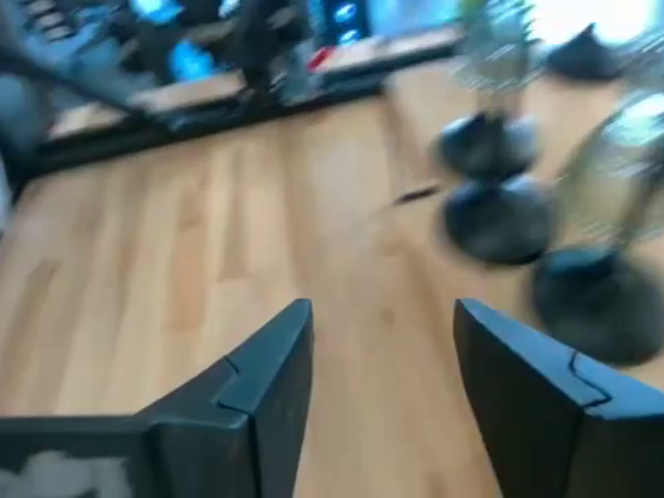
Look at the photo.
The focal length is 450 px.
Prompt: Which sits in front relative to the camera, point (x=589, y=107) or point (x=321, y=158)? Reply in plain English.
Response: Point (x=589, y=107) is nearer the lens.

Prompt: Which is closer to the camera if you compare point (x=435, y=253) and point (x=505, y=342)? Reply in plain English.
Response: Looks like point (x=505, y=342).

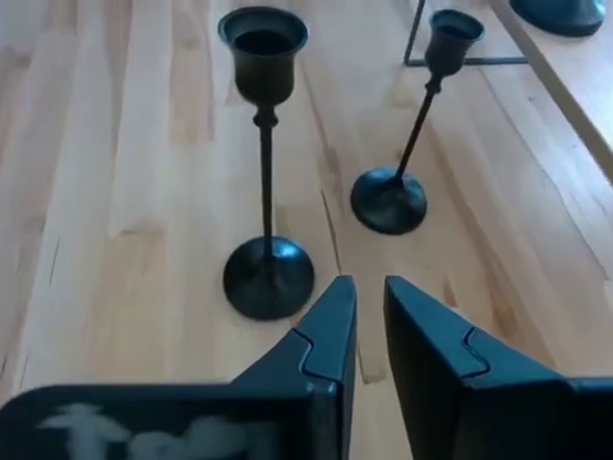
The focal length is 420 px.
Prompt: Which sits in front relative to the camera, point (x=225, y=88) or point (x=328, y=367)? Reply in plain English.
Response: Point (x=328, y=367) is nearer the lens.

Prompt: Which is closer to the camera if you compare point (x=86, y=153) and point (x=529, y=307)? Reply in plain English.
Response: Looks like point (x=529, y=307).

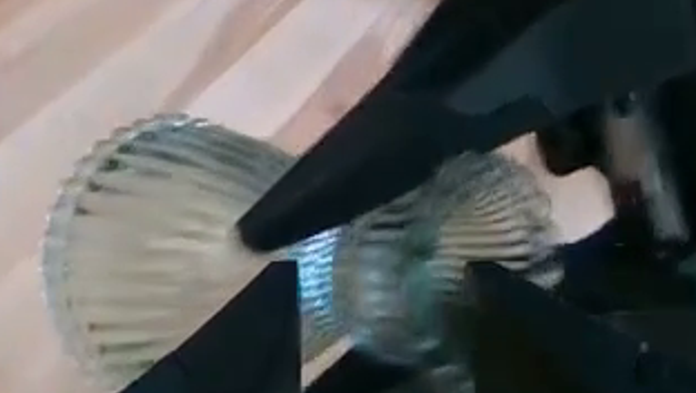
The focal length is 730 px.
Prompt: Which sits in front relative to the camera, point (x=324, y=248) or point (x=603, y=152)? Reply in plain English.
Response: Point (x=324, y=248) is nearer the lens.

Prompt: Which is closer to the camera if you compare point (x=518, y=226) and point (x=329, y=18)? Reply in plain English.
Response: Looks like point (x=518, y=226).

